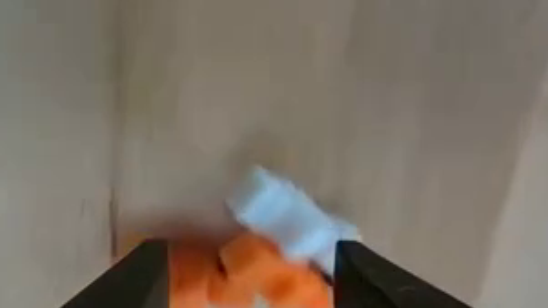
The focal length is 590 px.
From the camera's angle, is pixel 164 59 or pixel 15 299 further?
pixel 15 299

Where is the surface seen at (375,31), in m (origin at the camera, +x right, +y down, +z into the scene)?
(0.020, -0.025, 0.125)

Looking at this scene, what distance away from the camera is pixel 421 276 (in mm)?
155

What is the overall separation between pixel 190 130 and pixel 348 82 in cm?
3.5

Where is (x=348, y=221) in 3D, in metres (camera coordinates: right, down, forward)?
(0.017, 0.016, 0.144)

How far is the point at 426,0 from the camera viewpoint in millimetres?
124

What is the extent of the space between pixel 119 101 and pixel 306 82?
4.0 centimetres

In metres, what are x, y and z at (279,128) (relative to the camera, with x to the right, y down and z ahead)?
(0.001, -0.006, 0.131)

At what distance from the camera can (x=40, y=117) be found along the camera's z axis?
122 millimetres

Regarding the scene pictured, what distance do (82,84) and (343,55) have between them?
5.4cm

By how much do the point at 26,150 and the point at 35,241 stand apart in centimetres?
2.4

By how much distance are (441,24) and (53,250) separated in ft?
0.329

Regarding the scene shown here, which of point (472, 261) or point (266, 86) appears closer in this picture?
point (266, 86)

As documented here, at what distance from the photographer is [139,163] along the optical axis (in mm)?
130

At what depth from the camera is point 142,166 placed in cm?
13.0

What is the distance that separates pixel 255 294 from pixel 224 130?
0.039 metres

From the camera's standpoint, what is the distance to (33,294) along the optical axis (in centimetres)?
14.1

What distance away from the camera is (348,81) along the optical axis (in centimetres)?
12.9

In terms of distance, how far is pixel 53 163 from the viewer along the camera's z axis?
4.99 inches

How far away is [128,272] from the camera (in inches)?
3.43
